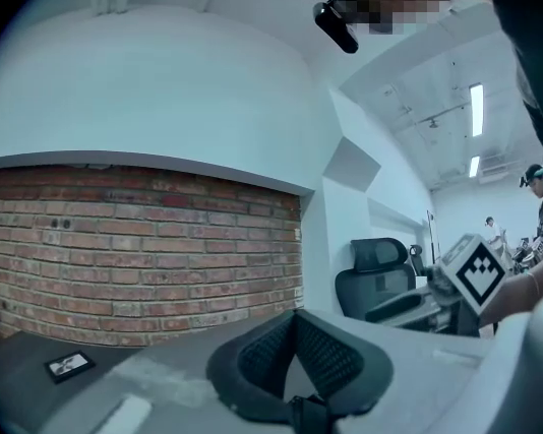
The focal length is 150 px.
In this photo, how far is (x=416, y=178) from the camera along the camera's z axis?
1.979 metres

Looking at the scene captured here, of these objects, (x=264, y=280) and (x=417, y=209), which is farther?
(x=417, y=209)

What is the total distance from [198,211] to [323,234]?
542mm

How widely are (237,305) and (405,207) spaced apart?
72.67 inches

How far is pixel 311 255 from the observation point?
71.6 cm

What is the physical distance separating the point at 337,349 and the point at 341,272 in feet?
2.022

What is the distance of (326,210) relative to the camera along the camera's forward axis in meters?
0.671

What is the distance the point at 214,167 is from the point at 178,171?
179 millimetres

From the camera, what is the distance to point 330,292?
0.583 metres

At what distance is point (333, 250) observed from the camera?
2.086 ft

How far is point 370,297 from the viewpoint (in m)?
0.533

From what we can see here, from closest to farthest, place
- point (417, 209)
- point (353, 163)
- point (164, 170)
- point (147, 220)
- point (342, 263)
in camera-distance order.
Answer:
point (147, 220) < point (164, 170) < point (342, 263) < point (353, 163) < point (417, 209)

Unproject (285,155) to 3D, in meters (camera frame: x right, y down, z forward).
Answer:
(0.061, -0.292, 0.697)

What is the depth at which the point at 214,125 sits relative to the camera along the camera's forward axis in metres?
0.553

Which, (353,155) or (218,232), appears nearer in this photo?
(218,232)

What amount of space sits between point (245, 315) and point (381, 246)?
0.723m

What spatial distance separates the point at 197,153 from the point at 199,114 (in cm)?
19.0

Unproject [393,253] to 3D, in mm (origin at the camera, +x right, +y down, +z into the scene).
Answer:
(611, 178, 622)

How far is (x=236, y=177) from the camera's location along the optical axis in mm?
616

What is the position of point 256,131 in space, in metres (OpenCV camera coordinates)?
(-0.070, -0.381, 0.646)

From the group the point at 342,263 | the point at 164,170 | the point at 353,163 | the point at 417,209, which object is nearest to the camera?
the point at 164,170

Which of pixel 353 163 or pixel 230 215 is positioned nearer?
pixel 230 215

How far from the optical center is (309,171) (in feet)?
2.465
